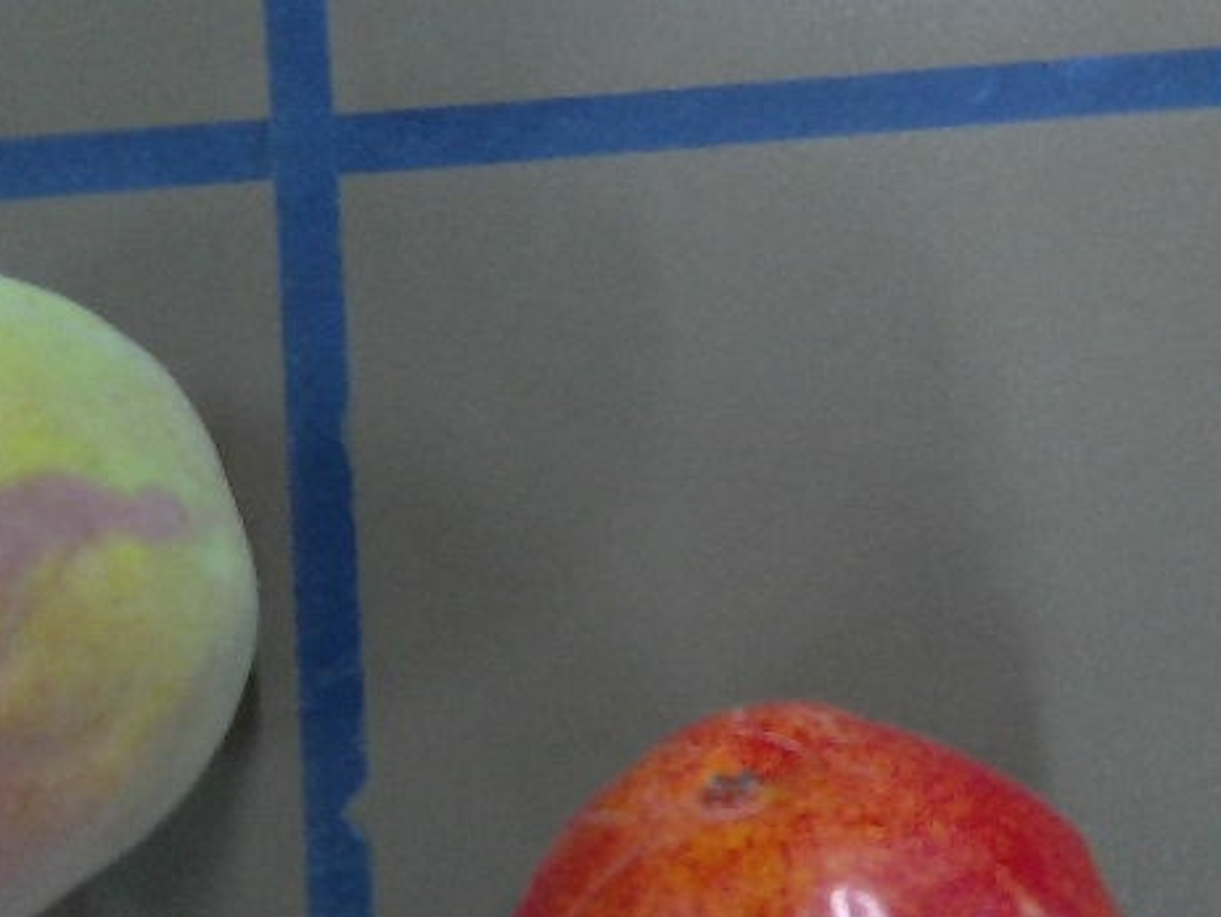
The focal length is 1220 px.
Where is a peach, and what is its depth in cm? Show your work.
Location: (75, 574)
Edge pixels: (76, 307), (76, 883)
Size in pixels = 883 - 307 = 576 px
Actual size ≈ 6.8 cm
Distance from the camera = focal length * actual size / size in pixels = 1220 * 6.8 / 576 = 14.4 cm
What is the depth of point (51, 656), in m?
0.128
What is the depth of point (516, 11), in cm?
19.6
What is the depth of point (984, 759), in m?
0.187
